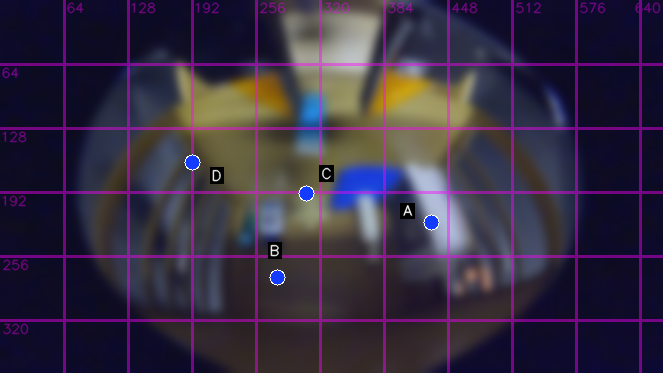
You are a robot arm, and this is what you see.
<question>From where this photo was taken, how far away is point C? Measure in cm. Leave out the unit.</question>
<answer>38.3</answer>
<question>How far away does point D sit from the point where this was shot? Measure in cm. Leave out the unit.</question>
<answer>24.8</answer>
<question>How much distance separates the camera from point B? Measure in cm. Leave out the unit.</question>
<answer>32.1</answer>
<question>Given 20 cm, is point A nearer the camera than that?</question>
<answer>no</answer>
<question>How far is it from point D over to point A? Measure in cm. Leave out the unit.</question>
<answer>46.9</answer>
